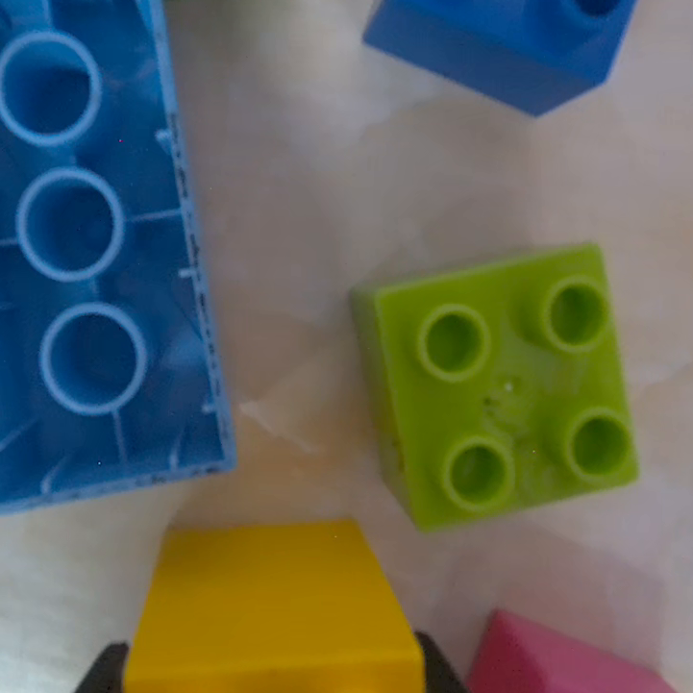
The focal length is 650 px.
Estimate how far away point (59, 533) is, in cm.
10.5
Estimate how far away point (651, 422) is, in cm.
10.9
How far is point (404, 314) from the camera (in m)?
0.086
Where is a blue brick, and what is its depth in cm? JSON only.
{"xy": [75, 218], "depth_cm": 8.6}
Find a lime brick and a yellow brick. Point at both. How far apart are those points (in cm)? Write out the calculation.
Lime brick: pixel (492, 342), depth ≈ 8.6 cm
Yellow brick: pixel (274, 675), depth ≈ 7.2 cm
Offset across the image ≈ 4.5 cm
Depth offset = 8.6 - 7.2 = 1.4 cm
Straight-line distance = sqrt(offset across the image^2 + depth offset^2) = sqrt(4.5^2 + 1.4^2) = 4.7 cm
